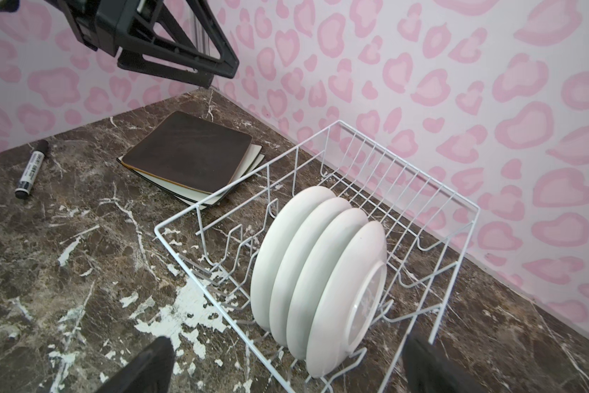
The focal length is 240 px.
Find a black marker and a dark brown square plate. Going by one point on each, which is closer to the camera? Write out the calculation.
Black marker: pixel (32, 169), depth ≈ 43.2 cm
Dark brown square plate: pixel (189, 154), depth ≈ 49.5 cm
Compare the depths: 43.2 < 49.5
Closer: black marker
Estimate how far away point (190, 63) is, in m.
0.169
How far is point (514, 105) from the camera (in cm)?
39.2
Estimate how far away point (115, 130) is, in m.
0.557
